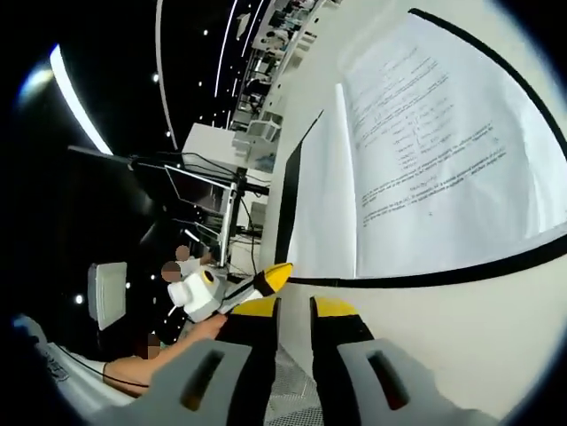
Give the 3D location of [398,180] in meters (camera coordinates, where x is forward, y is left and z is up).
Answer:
(0.128, -0.084, 0.029)

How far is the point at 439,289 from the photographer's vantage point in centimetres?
8.4

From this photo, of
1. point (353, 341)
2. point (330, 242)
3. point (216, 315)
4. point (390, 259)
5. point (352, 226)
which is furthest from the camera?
point (216, 315)

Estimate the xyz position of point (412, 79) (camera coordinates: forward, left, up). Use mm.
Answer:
(111, -113, 128)

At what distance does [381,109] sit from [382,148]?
0.158ft

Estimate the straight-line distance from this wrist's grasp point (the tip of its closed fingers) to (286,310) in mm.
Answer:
203

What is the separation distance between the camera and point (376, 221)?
0.480ft

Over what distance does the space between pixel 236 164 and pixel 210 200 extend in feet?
12.260

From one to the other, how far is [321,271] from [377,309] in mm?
99

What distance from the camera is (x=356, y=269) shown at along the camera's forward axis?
158mm

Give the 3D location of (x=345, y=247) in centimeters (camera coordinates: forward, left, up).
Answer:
(18.3, -5.5, -3.0)

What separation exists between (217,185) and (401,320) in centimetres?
58.1

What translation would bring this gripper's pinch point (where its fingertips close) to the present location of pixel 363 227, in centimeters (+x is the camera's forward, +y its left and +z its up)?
(3.6, -6.2, 5.2)

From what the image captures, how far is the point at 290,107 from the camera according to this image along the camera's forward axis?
0.694 metres

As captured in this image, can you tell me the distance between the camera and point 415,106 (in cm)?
11.2

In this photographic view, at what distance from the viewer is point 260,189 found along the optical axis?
0.779 metres

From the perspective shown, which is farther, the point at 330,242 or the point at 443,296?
the point at 330,242

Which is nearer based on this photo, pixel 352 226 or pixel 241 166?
pixel 352 226

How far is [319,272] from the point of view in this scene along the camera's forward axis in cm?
22.5

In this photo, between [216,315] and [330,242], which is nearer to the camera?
[330,242]

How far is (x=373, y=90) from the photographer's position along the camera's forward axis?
0.543 feet

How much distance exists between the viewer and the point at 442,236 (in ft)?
0.279

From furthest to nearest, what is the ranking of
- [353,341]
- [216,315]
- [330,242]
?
[216,315] > [330,242] > [353,341]

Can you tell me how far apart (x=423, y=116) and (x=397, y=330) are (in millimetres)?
165

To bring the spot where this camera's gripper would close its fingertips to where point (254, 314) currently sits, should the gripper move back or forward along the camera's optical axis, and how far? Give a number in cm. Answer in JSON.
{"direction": "back", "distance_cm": 4.3}

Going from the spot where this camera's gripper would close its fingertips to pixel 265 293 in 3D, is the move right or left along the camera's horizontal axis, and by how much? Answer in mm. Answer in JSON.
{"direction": "left", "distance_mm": 42}

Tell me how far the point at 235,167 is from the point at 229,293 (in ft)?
14.080
